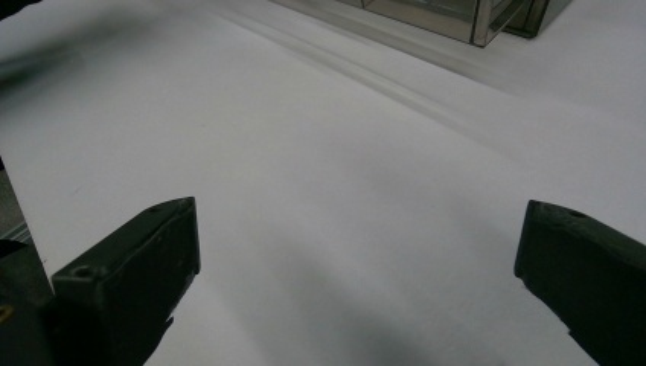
camera depth of pixel (x=92, y=145): 0.236 meters
pixel (x=43, y=185) distance to camera: 0.223 meters
Euclidean pixel (x=279, y=260)–pixel (x=427, y=128): 0.105 meters
camera distance pixel (x=17, y=138) minus pixel (x=279, y=260): 0.102 meters
measured depth of pixel (x=427, y=128): 0.181 meters
pixel (x=76, y=192) depth value: 0.213 meters
pixel (x=87, y=218) depth: 0.198 meters
